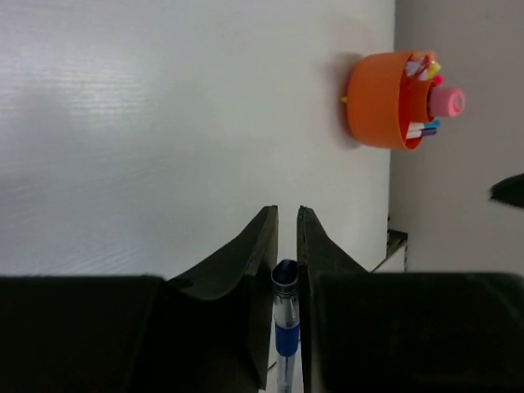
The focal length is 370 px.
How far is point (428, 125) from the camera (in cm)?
57.9
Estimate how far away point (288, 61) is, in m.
0.441
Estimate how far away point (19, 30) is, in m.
0.222
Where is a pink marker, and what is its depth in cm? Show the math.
Position in the image: (446, 99)
Edges: (428, 102), (464, 102)
Size in pixels = 464 − 428 = 36 px
Actual size ≈ 5.1 cm
Distance from the camera = focal length × actual size / size in pixels = 370 × 5.1 / 36 = 52.4 cm
